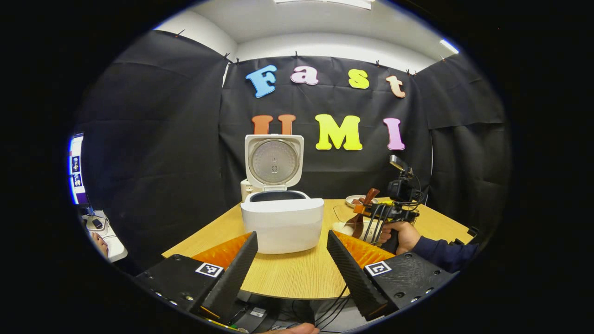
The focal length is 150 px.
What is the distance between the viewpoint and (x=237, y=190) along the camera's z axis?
1063mm

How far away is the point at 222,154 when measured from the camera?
1010mm

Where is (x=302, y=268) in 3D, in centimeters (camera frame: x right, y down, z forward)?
(1.5, 28.8, 29.8)

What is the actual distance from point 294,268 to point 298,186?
30.02 inches

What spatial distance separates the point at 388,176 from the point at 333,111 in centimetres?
72.3

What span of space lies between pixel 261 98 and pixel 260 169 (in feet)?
2.580

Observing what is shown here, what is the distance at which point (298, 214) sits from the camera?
0.339 m

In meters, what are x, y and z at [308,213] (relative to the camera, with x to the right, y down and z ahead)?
(0.029, 0.122, 0.347)

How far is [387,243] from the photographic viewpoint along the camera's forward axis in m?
0.251

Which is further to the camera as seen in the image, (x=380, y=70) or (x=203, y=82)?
(x=380, y=70)

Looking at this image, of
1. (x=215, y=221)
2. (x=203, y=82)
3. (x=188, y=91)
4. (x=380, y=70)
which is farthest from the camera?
(x=380, y=70)

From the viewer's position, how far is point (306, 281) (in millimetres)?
247

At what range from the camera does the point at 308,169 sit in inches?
41.13

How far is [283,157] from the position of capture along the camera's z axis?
573mm

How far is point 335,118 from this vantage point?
1.030 metres

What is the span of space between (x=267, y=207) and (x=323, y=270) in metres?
0.238

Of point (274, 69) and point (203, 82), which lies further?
point (274, 69)

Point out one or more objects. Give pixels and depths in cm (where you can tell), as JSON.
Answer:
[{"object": "wooden table", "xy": [288, 278], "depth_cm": 25.9}, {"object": "spoon", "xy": [358, 221]}, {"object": "small side table", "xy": [100, 232]}, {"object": "white rice cooker", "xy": [281, 224], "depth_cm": 33.3}]
